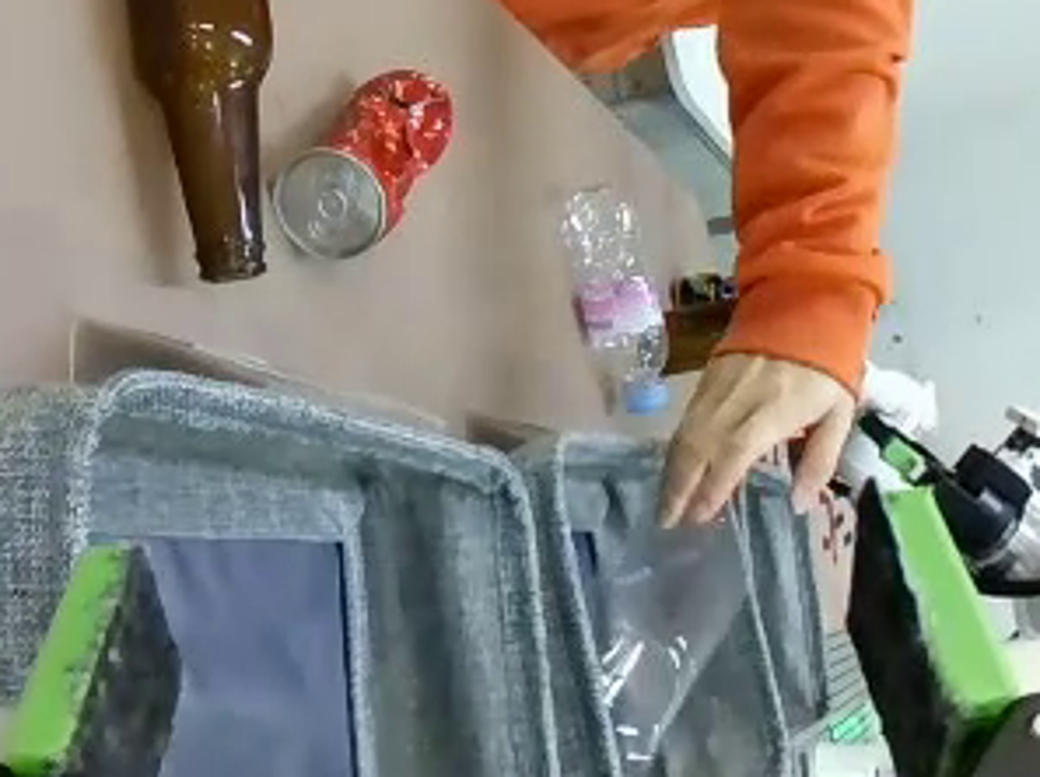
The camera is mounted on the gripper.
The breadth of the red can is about 46 millimeters.
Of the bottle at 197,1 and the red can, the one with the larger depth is the red can.
